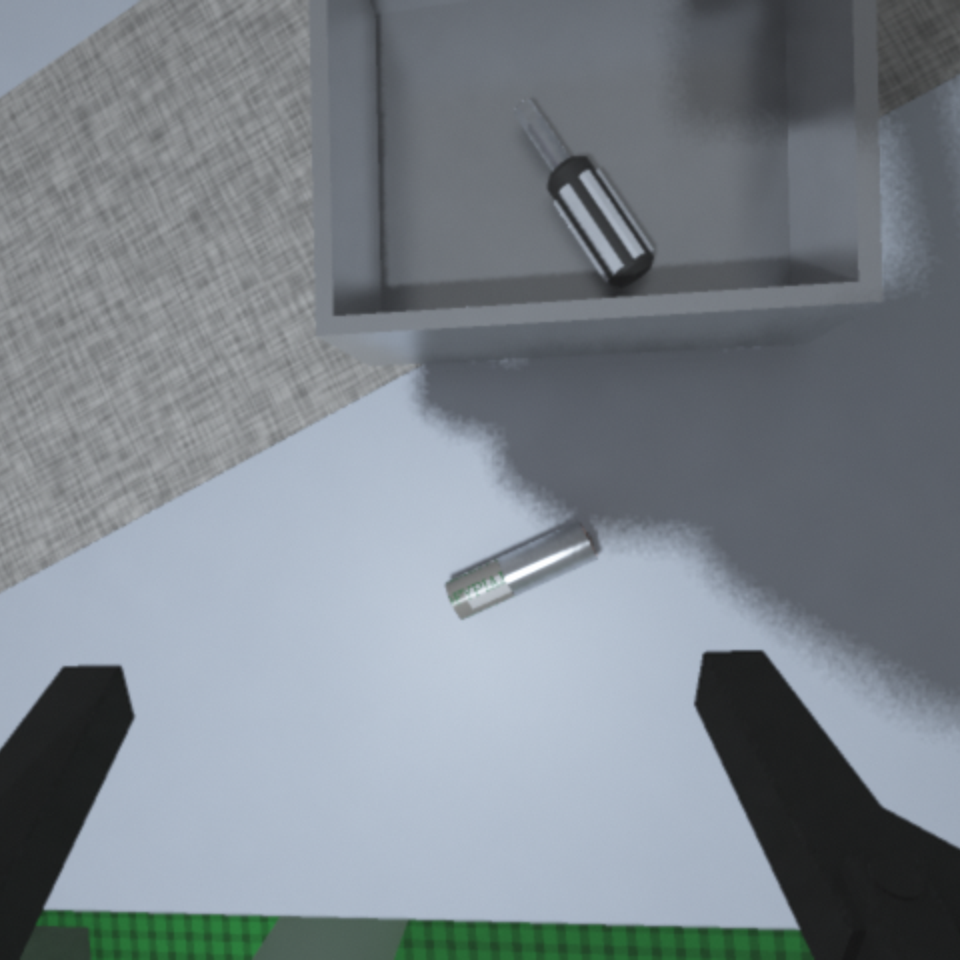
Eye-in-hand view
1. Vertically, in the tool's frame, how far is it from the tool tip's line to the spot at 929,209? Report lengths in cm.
4.3 centimetres up.
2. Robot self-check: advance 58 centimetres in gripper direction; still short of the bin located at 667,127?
No.
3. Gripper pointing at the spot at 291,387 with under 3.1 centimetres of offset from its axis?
No.
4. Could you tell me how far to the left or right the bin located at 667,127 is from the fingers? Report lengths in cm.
10.6 centimetres to the right.
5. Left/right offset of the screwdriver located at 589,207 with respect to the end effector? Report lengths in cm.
7.0 centimetres to the right.
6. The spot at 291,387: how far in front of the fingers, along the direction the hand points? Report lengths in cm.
Roughly 25.2 centimetres.
